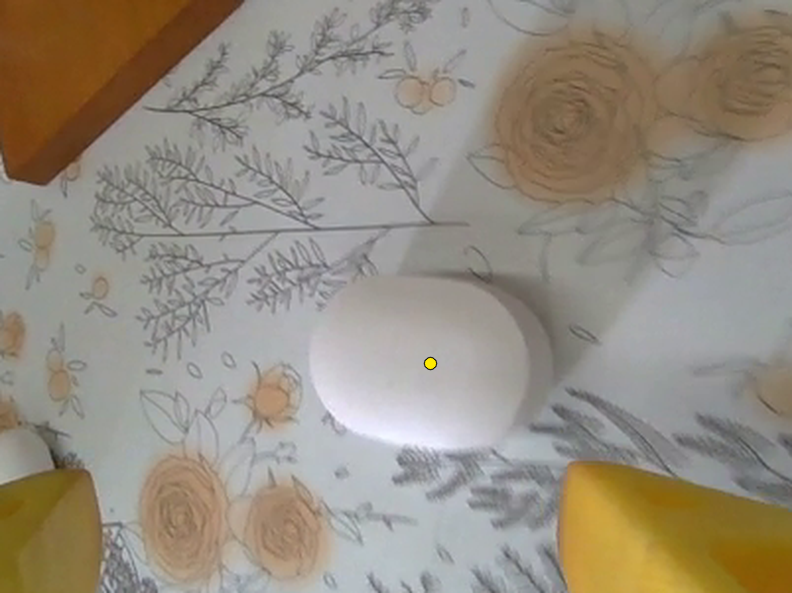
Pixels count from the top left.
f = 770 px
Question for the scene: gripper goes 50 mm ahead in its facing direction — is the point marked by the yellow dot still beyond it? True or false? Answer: True
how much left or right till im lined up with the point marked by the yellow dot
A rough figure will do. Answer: The horizontal offset in the image from the tool tip to the point marked by the yellow dot is 25 mm to the right.
